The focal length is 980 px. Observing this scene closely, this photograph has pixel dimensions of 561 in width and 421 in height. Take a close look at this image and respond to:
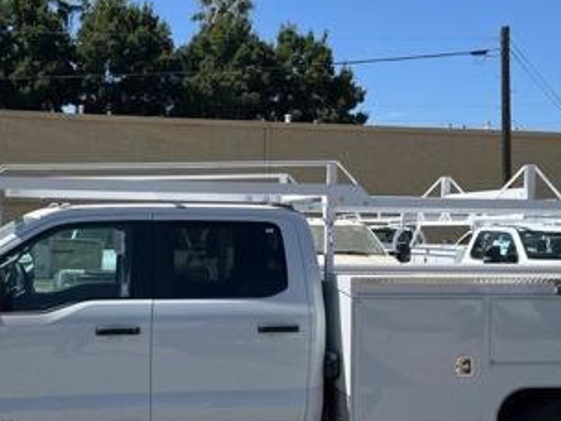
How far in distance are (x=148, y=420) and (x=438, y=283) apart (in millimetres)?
1848

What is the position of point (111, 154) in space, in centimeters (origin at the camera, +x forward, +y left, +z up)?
(3001, 517, 172)

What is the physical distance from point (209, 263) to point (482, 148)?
27998 millimetres

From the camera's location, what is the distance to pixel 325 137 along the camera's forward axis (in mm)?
31544

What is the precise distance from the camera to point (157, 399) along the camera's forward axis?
18.1ft

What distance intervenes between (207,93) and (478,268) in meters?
36.6

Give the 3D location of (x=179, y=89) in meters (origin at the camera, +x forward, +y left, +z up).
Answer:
(43.06, 4.40, 5.25)

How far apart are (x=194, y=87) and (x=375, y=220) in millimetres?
32317

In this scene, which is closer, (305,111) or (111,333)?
(111,333)

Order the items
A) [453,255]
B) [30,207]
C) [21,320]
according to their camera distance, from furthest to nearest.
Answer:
1. [30,207]
2. [453,255]
3. [21,320]

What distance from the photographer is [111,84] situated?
4188cm

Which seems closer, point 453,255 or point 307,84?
point 453,255

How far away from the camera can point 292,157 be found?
3065 cm

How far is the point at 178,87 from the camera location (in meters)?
43.0

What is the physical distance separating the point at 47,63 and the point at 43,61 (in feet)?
0.55

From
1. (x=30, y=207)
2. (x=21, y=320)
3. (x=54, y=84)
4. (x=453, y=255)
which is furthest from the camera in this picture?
(x=54, y=84)

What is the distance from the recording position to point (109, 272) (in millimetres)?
5633

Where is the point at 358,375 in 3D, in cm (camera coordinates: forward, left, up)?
(564, -45, -95)

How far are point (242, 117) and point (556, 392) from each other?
38.3m

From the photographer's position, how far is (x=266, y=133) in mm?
31038

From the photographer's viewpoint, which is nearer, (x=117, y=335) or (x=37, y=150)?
(x=117, y=335)

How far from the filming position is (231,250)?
5.80 m

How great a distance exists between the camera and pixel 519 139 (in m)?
33.1
